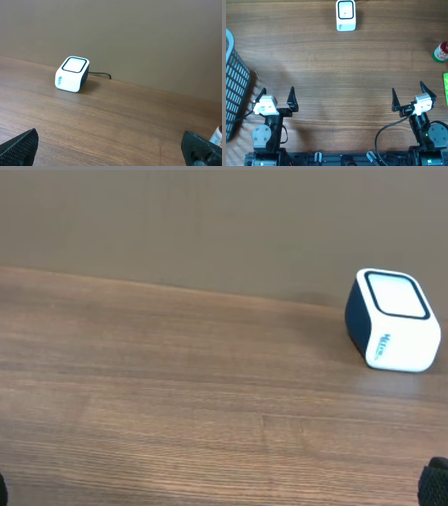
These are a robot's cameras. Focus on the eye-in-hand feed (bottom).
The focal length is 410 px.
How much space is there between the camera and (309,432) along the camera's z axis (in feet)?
1.236

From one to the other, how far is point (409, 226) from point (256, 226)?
22.4 cm

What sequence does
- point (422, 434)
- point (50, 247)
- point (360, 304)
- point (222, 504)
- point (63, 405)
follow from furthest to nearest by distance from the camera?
1. point (50, 247)
2. point (360, 304)
3. point (422, 434)
4. point (63, 405)
5. point (222, 504)

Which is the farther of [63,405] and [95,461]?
[63,405]

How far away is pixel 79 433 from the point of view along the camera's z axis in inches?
12.95

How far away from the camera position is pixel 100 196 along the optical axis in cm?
54.2

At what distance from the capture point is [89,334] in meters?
0.460

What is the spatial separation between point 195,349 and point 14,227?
32.3cm

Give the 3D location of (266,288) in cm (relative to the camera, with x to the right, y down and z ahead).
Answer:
(6.6, -7.6, 62.5)

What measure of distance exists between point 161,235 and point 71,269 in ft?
0.474

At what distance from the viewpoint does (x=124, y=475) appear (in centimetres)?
30.1

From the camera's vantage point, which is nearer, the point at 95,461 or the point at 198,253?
the point at 95,461

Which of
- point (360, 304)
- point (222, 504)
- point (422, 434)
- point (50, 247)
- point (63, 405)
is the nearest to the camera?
point (222, 504)

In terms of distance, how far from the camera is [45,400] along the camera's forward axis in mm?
356

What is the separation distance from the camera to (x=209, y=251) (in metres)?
0.590

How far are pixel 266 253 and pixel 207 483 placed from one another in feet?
1.247

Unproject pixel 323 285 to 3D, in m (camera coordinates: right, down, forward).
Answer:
(0.152, -0.081, 0.626)

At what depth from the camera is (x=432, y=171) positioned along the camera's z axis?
1.795 feet

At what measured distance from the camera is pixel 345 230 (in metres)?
0.584

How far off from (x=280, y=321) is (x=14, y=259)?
0.396m

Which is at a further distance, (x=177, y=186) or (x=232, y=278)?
(x=232, y=278)

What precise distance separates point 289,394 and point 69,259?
37.9 cm

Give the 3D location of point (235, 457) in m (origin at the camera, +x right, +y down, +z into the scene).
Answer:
(0.010, 0.099, 0.334)
